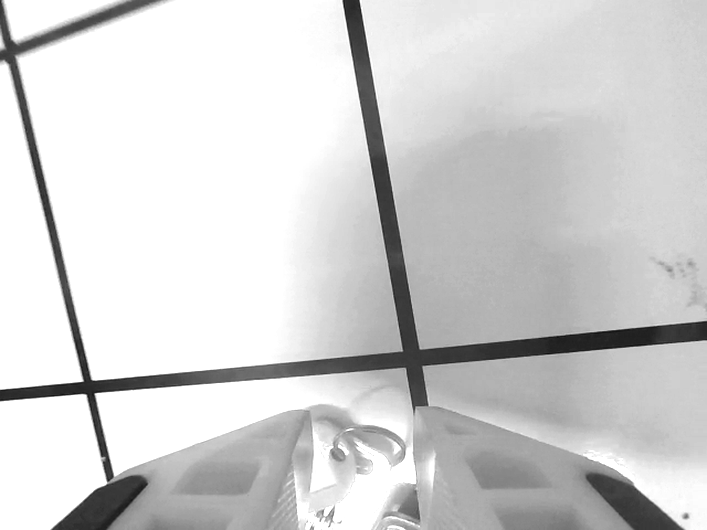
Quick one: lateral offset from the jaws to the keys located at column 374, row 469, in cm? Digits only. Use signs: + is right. 0.3
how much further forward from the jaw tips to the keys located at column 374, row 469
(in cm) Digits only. 0.8
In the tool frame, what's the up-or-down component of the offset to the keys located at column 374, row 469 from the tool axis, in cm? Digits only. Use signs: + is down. 2.3
